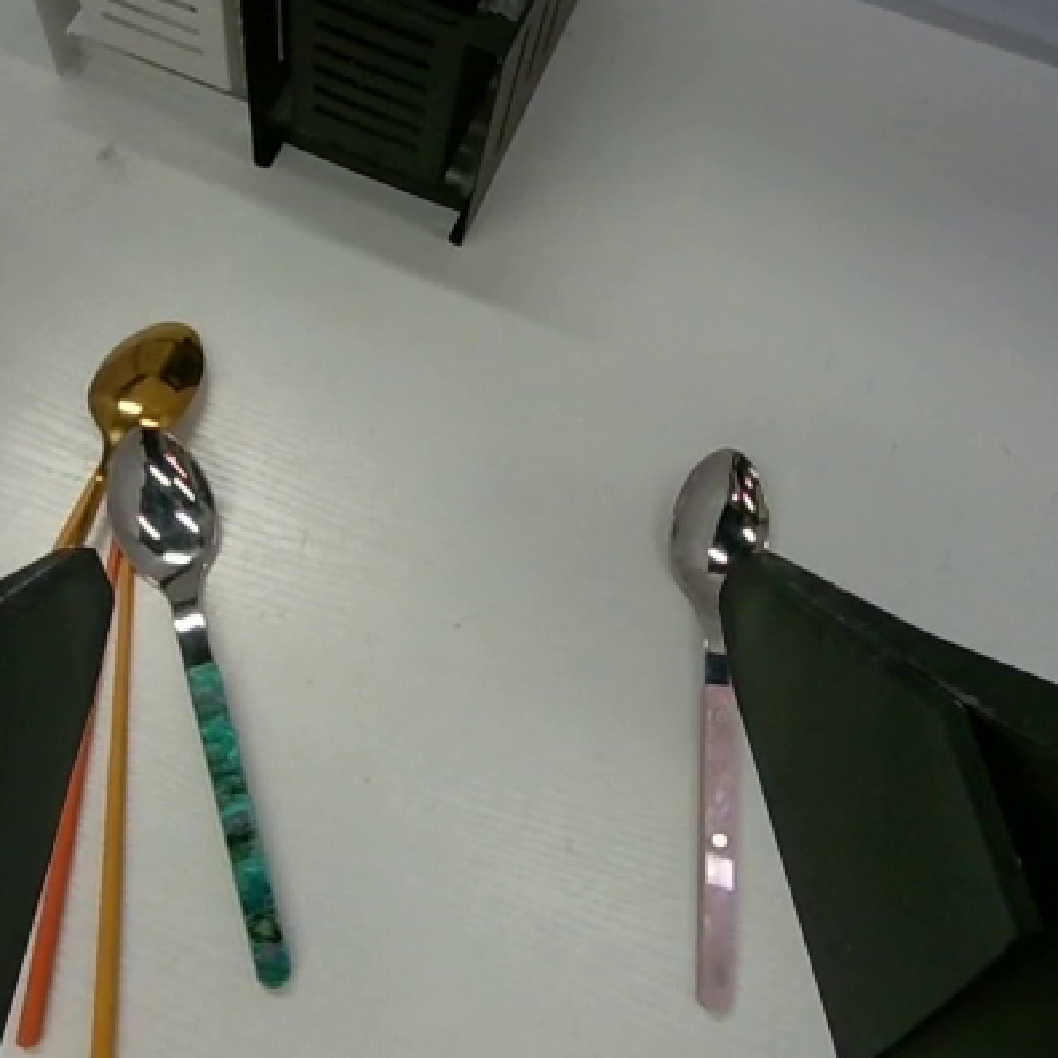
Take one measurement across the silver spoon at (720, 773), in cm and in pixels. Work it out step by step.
Actual size ≈ 21.0 cm
Endpoints: (720, 450), (720, 1011)
Size in pixels = 1011 - 450 = 561 px
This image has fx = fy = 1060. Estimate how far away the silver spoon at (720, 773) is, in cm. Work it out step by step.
Distance = focal length * actual size / size in pixels = 1060 * 21.0 / 561 = 39.7 cm
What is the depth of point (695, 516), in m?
0.428
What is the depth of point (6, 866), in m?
0.114
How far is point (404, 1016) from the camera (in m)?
0.369
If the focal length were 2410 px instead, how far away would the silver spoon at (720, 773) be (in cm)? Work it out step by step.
Distance = focal length * actual size / size in pixels = 2410 * 21.0 / 561 = 90.2 cm
